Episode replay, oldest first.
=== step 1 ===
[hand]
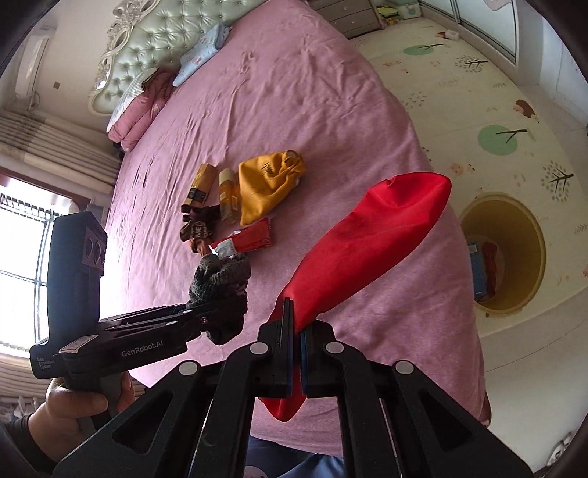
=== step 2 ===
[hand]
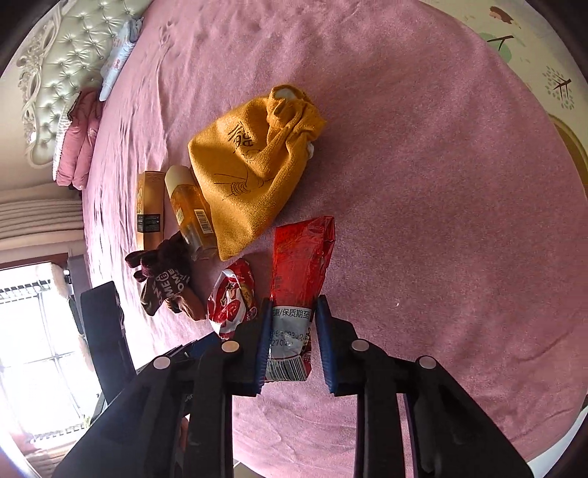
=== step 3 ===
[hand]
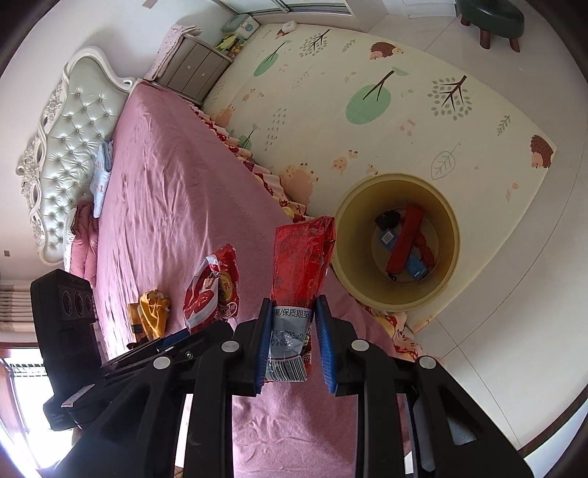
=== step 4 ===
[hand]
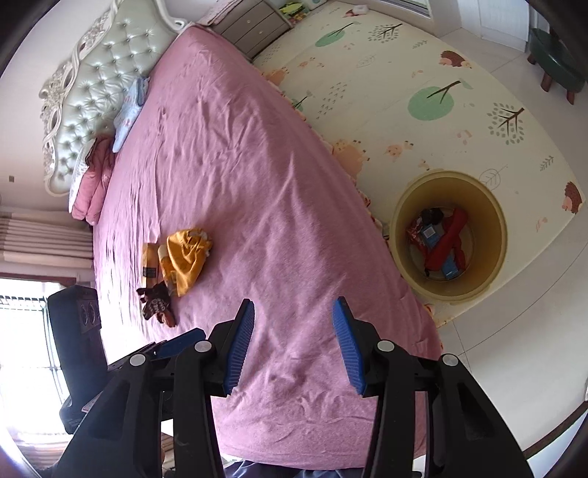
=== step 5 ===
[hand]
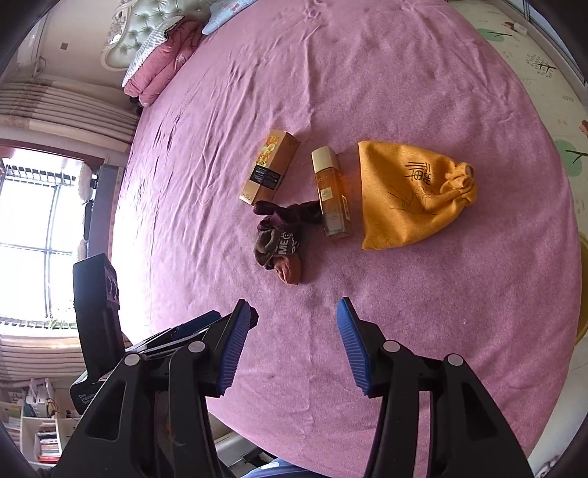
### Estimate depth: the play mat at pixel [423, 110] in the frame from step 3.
579 millimeters

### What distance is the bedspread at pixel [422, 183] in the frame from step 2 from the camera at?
122 millimeters

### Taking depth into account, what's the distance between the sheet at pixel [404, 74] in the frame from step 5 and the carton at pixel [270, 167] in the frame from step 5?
259 millimeters

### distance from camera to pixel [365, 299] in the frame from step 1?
259 millimeters

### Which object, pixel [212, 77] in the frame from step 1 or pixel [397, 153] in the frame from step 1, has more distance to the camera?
pixel [212, 77] in the frame from step 1

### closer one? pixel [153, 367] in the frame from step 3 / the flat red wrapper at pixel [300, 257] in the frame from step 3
pixel [153, 367] in the frame from step 3

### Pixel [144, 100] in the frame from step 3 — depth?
778 millimeters

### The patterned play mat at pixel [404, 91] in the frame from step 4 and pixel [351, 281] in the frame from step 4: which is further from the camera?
the patterned play mat at pixel [404, 91] in the frame from step 4

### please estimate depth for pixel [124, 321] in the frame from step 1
140 millimeters

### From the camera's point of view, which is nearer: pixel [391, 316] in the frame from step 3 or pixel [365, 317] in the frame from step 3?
pixel [365, 317] in the frame from step 3

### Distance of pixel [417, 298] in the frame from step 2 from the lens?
130 millimeters

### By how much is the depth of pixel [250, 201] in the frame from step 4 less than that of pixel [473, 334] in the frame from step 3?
155 millimeters

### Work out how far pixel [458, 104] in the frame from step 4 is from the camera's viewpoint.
546 millimeters

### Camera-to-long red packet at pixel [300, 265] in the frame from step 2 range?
120 millimeters

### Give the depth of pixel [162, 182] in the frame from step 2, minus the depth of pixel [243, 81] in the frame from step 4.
-147 millimeters

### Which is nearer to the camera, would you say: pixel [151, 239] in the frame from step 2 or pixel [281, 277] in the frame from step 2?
pixel [281, 277] in the frame from step 2

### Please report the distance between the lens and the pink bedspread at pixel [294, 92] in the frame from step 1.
416 millimeters

